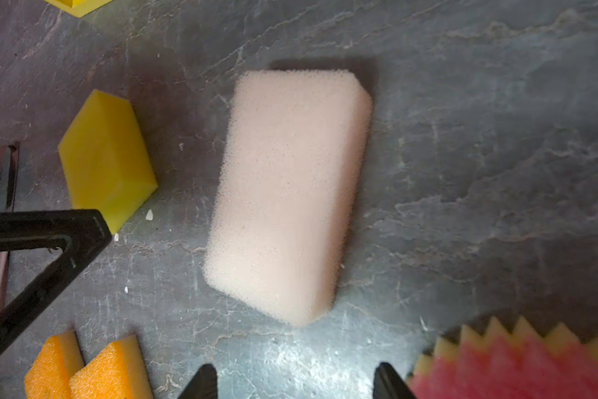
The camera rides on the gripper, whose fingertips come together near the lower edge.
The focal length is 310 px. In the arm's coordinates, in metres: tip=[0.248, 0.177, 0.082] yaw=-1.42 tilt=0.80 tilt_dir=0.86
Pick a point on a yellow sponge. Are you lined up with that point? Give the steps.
Yellow sponge: at (106, 162)
Spot straight below the gripper: (365, 328)
Offset right in the picture ≈ -0.180 m
Offset up in the picture ≈ 0.094 m
Picture right, in the arm's axes = (cos(yaw), sin(yaw)) = (cos(-1.42), sin(-1.42)) = (0.150, -0.989)
Picture up, in the arm's axes = (-sin(yaw), cos(yaw)) = (0.989, 0.150)
Move = offset right · picture right + offset up · picture up = -0.180 · (0.150, -0.989) + 0.094 · (0.989, 0.150) = (0.066, 0.192) m
New position = tip + move = (0.248, 0.177) + (0.066, 0.192) = (0.314, 0.369) m
Length of the move = √(0.066² + 0.192²) = 0.203 m
Lined up (within 0.02 m)? 0.203 ≥ 0.02, so no
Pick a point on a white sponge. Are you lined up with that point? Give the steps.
White sponge: at (300, 115)
Spot straight below the gripper: (365, 328)
Offset right in the picture ≈ -0.018 m
Offset up in the picture ≈ 0.095 m
Picture right, in the arm's axes = (cos(yaw), sin(yaw)) = (cos(-1.42), sin(-1.42)) = (0.150, -0.989)
Picture up, in the arm's axes = (-sin(yaw), cos(yaw)) = (0.989, 0.150)
Move = offset right · picture right + offset up · picture up = -0.018 · (0.150, -0.989) + 0.095 · (0.989, 0.150) = (0.091, 0.032) m
New position = tip + move = (0.248, 0.177) + (0.091, 0.032) = (0.339, 0.209) m
Length of the move = √(0.091² + 0.032²) = 0.096 m
Lined up (within 0.02 m)? 0.096 ≥ 0.02, so no
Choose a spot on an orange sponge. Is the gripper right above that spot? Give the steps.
Orange sponge: at (59, 360)
Spot straight below the gripper: (365, 328)
Offset right in the picture ≈ -0.270 m
Offset up in the picture ≈ -0.058 m
Picture right, in the arm's axes = (cos(yaw), sin(yaw)) = (cos(-1.42), sin(-1.42)) = (0.150, -0.989)
Picture up, in the arm's axes = (-sin(yaw), cos(yaw)) = (0.989, 0.150)
Move = offset right · picture right + offset up · picture up = -0.270 · (0.150, -0.989) + (-0.058) · (0.989, 0.150) = (-0.098, 0.258) m
New position = tip + move = (0.248, 0.177) + (-0.098, 0.258) = (0.150, 0.435) m
Length of the move = √((-0.098)² + 0.258²) = 0.276 m
Lined up (within 0.02 m)? 0.276 ≥ 0.02, so no
